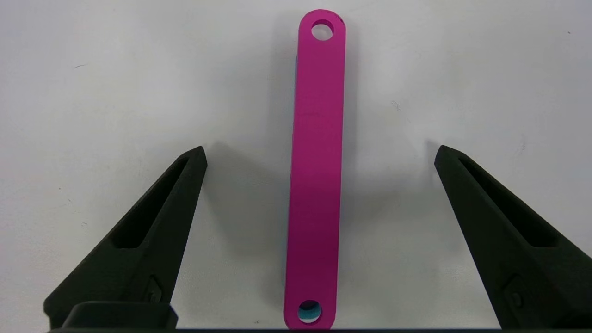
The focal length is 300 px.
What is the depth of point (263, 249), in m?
0.129
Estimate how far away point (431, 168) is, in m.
0.137
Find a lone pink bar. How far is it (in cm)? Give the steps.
Pixel: (316, 175)
Endpoints: (291, 168), (341, 170)
Span in the image = sqrt((341 - 291)**2 + (170 - 168)**2) = 50 px
Real span ~ 2.0 cm
Depth = focal length * real span / span in the image = 300 * 2.0 / 50 = 12.0 cm
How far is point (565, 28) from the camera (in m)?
0.151
